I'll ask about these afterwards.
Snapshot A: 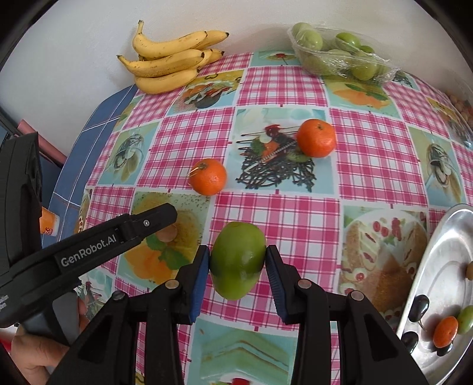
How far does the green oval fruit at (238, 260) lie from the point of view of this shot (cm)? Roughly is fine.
Approx. 10 centimetres.
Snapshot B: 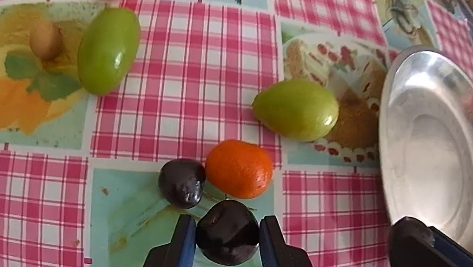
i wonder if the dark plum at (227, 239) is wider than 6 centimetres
No.
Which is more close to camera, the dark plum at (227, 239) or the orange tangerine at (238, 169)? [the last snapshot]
The dark plum.
